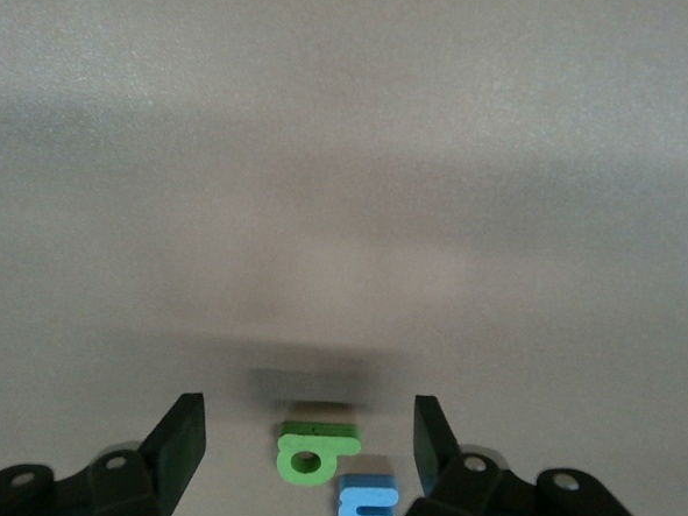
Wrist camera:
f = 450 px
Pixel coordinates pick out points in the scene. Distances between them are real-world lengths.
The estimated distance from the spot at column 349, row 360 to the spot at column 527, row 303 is 70 mm.
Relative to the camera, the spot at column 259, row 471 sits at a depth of 186 mm.
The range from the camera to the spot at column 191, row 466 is 143 mm.
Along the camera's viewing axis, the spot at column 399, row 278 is 166 mm out.
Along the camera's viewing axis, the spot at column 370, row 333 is 171 mm out.
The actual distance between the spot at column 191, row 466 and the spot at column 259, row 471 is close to 50 mm.
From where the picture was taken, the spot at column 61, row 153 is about 150 mm away.
